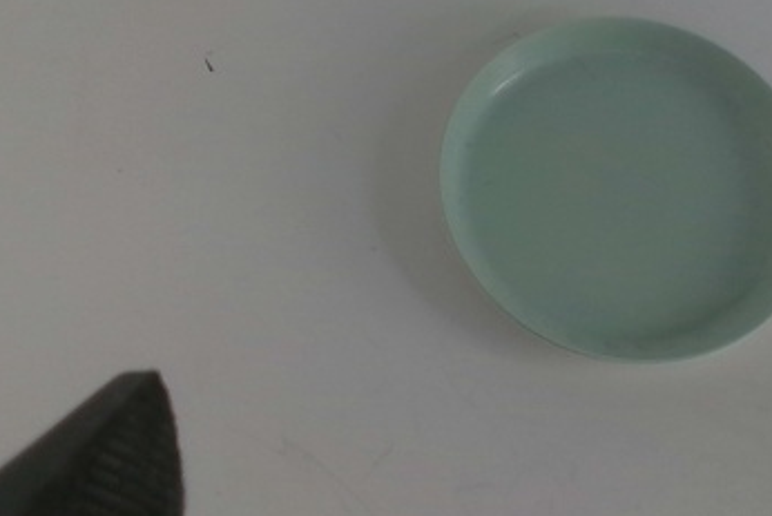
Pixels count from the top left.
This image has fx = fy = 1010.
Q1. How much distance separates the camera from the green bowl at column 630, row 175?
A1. 0.530m

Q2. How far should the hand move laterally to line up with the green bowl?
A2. 0.086m to the right

